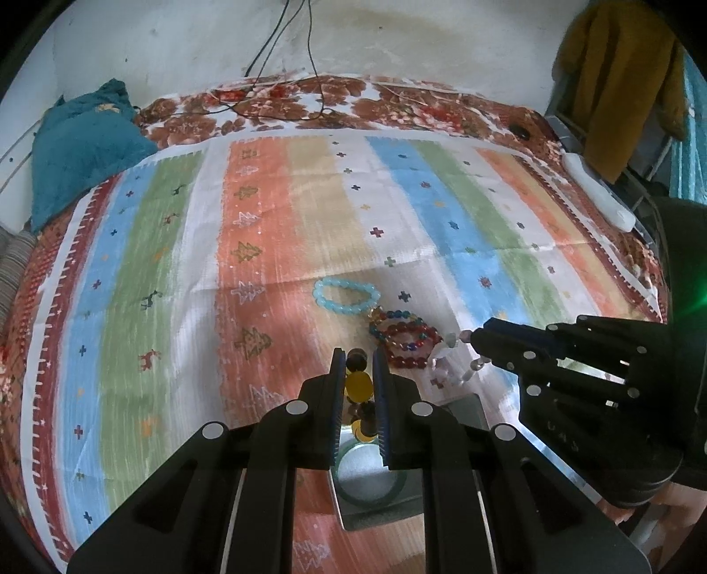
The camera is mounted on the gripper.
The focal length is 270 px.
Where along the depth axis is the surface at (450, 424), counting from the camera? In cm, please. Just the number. 7.0
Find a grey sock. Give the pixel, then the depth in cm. not in view
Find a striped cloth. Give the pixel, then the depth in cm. (274, 247), 35.5 cm
